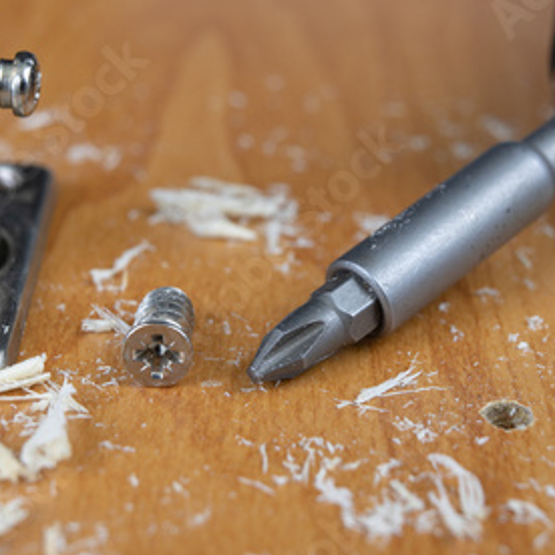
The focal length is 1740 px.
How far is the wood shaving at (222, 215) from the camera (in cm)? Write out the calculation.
Opposite edges: (149, 193), (294, 228)
Physical span: about 2.0 cm
Apparent span = sqrt((294 - 149)^2 + (228 - 193)^2) = 149 px
Depth = focal length * physical span / apparent span = 1740 * 2.0 / 149 = 23.4 cm
